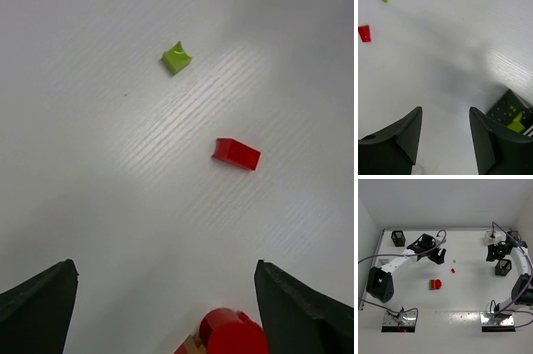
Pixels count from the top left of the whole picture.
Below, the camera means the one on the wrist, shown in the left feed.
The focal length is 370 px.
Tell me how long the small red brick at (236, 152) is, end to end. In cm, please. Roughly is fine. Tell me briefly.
Approximately 4cm.
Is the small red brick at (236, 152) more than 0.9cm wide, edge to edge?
Yes.
